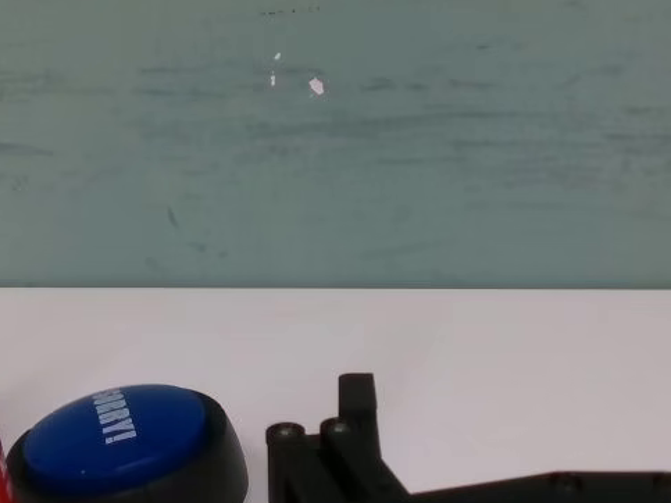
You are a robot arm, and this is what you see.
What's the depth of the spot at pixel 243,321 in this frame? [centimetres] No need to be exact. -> Around 48 centimetres.
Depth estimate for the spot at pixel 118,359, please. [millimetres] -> Around 450 millimetres.
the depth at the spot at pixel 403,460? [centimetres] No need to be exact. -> Around 33 centimetres.
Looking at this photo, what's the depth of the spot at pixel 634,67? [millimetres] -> Around 436 millimetres.
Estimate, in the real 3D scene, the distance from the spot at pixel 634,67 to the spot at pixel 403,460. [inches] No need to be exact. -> Around 10 inches.
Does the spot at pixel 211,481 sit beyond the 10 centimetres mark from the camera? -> Yes.
